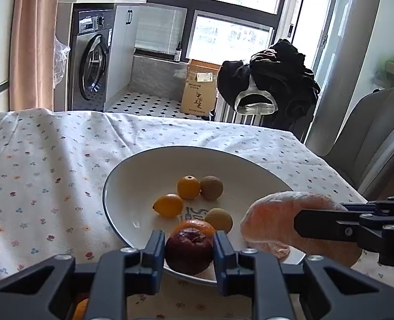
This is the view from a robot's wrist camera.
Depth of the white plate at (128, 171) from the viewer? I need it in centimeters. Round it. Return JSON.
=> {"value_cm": 31}
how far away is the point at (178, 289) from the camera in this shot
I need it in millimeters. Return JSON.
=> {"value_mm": 232}
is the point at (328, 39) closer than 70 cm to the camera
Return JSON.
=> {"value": false}
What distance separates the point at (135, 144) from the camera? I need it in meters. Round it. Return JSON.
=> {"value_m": 0.43}
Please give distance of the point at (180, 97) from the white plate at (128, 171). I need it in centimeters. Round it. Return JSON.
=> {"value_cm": 257}
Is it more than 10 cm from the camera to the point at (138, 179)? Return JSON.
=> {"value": true}
